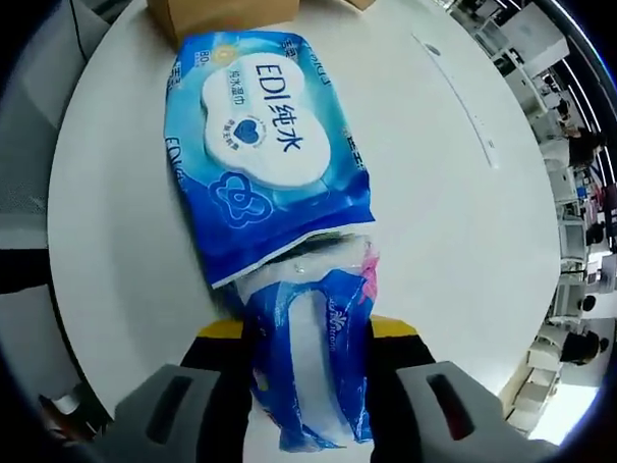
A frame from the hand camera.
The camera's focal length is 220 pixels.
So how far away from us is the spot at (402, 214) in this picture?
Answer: roughly 17.1 cm
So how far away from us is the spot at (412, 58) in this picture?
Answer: roughly 21.6 cm
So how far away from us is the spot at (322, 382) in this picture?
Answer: roughly 8.1 cm
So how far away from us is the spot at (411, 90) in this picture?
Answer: roughly 20.0 cm
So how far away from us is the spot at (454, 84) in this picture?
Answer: roughly 23.6 cm
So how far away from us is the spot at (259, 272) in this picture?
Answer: roughly 9.9 cm
